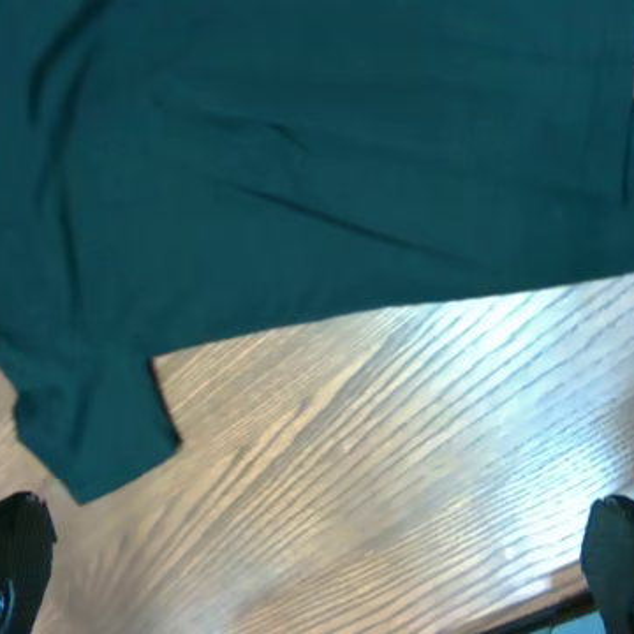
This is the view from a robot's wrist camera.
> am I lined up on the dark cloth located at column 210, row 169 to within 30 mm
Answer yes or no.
no
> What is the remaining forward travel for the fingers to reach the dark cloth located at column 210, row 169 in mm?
about 334 mm
